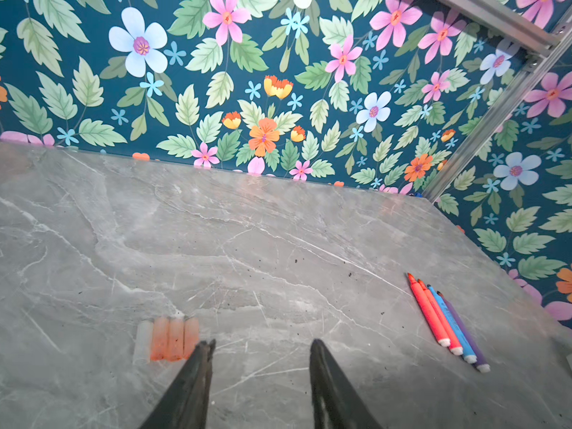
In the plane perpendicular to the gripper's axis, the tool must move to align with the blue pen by 29.9 centimeters to the right and 22.9 centimeters down.
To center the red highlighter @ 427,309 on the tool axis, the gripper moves 27.1 centimeters to the right and 20.9 centimeters down.
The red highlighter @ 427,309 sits 40.6 centimeters from the gripper's fingertips.
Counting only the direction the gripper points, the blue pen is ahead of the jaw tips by 15.6 centimeters.
